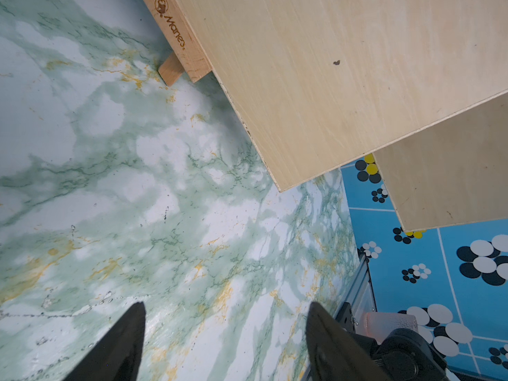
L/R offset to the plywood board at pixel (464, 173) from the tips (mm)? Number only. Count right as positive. 313
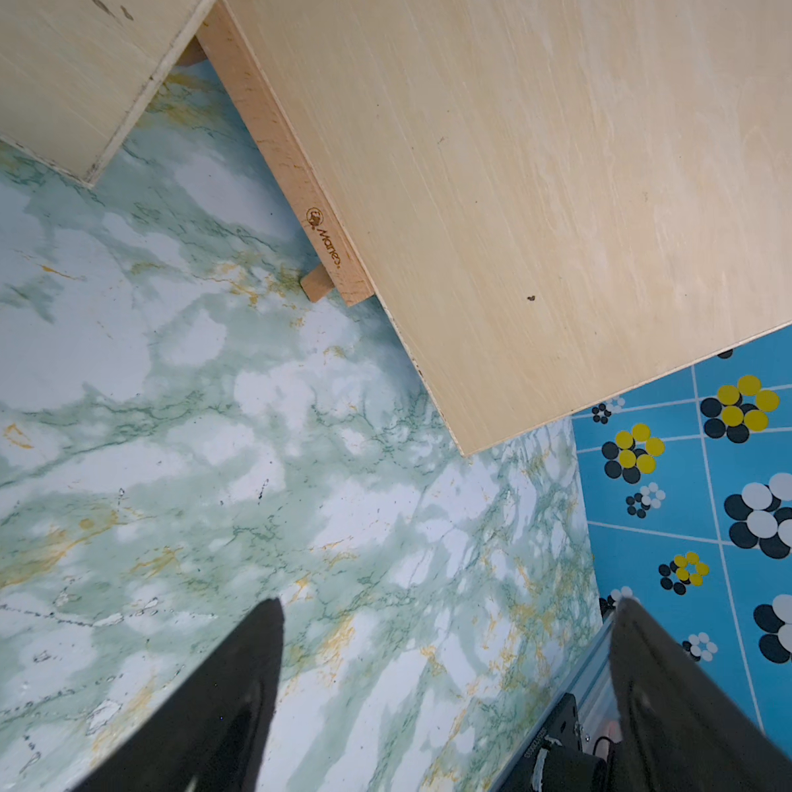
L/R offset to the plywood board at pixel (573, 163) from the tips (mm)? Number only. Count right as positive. 85
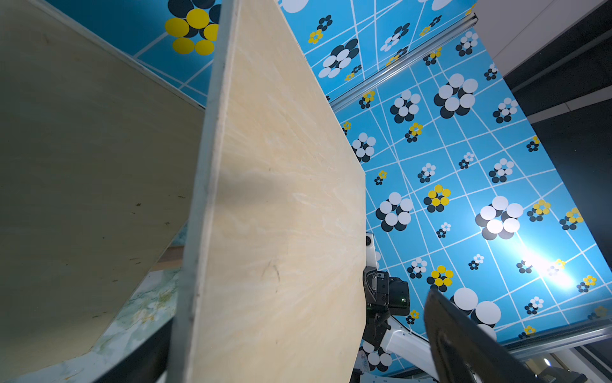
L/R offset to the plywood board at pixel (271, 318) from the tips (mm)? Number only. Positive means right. -21
